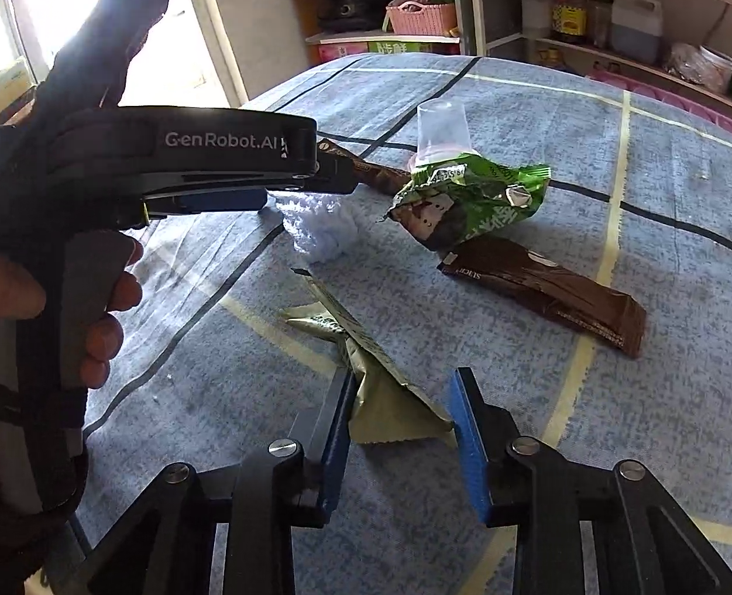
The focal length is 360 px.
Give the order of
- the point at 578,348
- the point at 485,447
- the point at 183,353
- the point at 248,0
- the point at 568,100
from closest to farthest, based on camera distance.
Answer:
the point at 485,447, the point at 578,348, the point at 183,353, the point at 568,100, the point at 248,0

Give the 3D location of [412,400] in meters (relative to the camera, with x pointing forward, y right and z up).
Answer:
(0.109, 0.014, -0.032)

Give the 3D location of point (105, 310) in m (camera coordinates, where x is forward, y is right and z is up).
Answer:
(0.108, -0.097, -0.005)

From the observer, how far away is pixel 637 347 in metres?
0.111

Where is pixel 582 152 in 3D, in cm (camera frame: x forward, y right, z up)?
(19.7, 14.4, 9.8)

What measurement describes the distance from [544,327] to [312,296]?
10.3cm

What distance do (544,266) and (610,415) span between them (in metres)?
0.066

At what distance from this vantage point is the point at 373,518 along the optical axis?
0.334ft

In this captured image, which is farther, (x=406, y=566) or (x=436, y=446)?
(x=436, y=446)

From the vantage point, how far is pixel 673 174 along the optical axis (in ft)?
0.547

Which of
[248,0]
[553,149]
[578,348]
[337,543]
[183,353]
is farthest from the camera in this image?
[248,0]

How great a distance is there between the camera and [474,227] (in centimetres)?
15.4

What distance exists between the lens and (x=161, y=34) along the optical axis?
1229 mm

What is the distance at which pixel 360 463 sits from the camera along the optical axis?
0.115 meters

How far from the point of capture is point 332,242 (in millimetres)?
171

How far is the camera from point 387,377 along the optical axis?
0.360ft

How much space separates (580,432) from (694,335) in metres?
0.071

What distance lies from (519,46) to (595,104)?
1004mm

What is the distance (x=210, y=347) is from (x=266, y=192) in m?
0.107

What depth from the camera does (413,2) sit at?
0.757 meters

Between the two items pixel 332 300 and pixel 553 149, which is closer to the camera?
pixel 332 300

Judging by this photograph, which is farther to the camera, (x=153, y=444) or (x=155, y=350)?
(x=155, y=350)

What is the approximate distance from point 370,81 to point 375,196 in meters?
0.227
